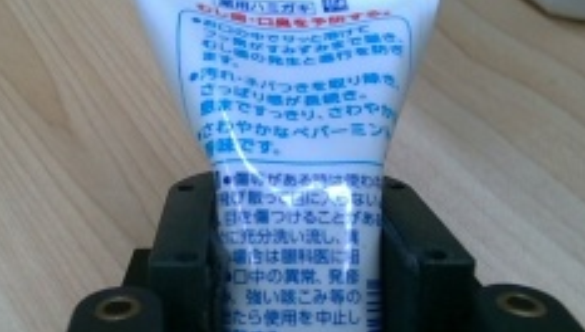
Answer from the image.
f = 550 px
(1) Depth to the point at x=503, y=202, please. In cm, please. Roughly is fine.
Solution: 15
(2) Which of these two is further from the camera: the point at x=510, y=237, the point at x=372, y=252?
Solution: point at x=510, y=237
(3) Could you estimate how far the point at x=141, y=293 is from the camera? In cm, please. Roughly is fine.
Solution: 7
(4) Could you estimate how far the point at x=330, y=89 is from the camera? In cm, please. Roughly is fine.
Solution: 8
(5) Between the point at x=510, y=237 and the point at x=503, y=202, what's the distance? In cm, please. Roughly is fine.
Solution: 1
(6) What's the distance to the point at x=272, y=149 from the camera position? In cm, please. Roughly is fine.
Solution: 8
